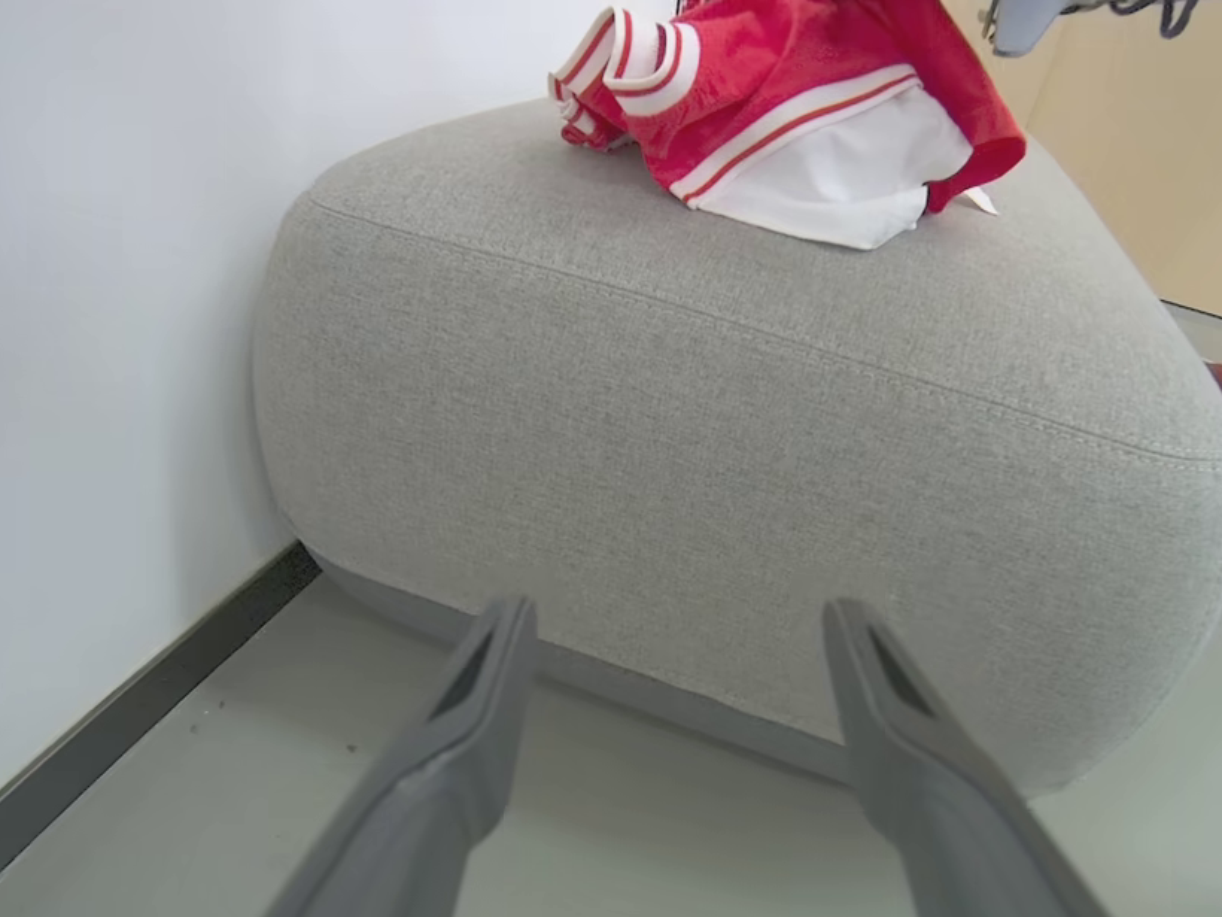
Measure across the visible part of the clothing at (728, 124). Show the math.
Physical span ≈ 23.5 cm
Opposite edges: (564, 124), (1015, 124)
Apparent span = 1015 − 564 = 451 px
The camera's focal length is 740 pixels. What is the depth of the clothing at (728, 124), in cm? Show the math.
Depth = focal length × physical span / apparent span = 740 × 23.5 / 451 = 38.6 cm
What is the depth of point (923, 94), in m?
0.372
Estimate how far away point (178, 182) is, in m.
0.390
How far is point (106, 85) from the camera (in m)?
0.335
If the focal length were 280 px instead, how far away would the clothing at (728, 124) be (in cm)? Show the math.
Depth = focal length × physical span / apparent span = 280 × 23.5 / 451 = 14.6 cm
